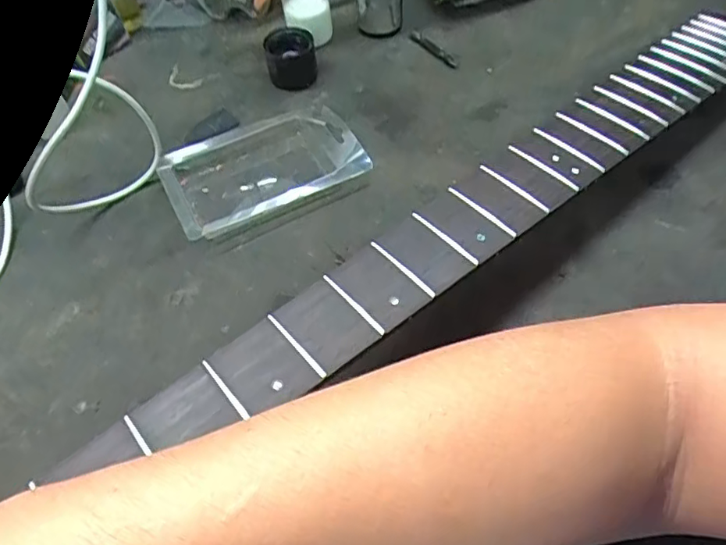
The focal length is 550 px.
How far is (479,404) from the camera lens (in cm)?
20.2

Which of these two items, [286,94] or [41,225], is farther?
[286,94]

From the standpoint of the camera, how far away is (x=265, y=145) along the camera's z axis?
1.387 feet

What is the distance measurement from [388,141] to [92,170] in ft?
0.75

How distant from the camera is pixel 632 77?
38.6 cm

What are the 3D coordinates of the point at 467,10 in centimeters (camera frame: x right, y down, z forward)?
(9.3, -23.1, 48.5)

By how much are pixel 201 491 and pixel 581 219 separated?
285 millimetres

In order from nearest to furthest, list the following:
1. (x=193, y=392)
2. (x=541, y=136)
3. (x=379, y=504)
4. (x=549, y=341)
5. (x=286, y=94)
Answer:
(x=379, y=504), (x=549, y=341), (x=193, y=392), (x=541, y=136), (x=286, y=94)

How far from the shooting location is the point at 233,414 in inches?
9.64

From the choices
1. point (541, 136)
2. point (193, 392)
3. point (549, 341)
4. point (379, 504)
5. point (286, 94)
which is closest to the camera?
point (379, 504)

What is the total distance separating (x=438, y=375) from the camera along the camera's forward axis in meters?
0.21

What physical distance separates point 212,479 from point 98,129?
357 millimetres

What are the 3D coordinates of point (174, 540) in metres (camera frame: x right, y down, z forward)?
(-0.058, 0.082, 0.168)

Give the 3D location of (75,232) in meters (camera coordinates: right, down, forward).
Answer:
(-0.203, -0.028, 0.387)

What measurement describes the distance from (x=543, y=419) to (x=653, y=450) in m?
0.05

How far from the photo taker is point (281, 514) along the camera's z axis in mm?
180

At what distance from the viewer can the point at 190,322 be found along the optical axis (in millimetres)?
342

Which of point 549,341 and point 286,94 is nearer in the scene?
point 549,341

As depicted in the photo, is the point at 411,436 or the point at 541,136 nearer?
the point at 411,436

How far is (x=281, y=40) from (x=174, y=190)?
159mm

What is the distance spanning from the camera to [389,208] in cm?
38.2

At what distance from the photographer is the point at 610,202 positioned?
0.35 m

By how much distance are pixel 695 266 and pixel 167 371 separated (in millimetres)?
330
